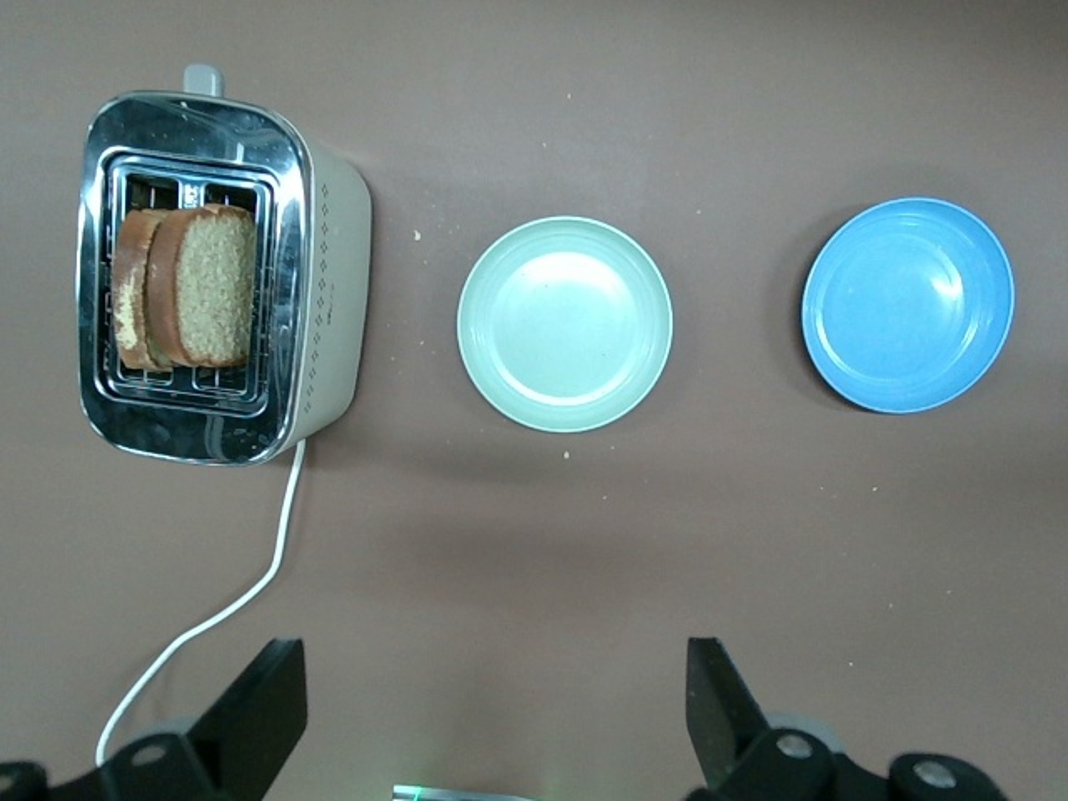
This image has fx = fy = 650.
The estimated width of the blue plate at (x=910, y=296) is 19.1cm.
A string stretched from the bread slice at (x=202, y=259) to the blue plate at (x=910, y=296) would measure 60.0cm.
